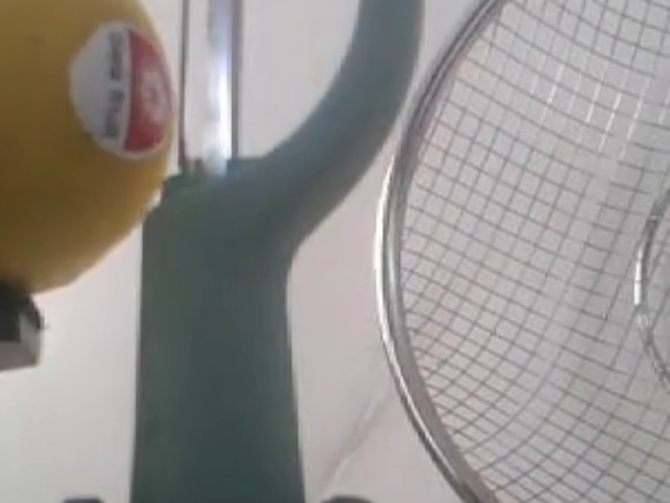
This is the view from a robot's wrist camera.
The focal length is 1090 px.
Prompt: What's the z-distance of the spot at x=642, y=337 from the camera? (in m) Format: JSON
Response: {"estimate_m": 0.316}

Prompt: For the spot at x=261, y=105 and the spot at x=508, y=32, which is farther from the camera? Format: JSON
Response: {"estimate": "spot at x=261, y=105"}

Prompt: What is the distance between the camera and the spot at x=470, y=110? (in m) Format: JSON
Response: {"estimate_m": 0.310}

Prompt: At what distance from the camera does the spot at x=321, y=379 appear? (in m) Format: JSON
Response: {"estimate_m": 0.373}

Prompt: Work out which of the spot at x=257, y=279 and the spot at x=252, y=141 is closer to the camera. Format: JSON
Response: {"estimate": "spot at x=257, y=279"}

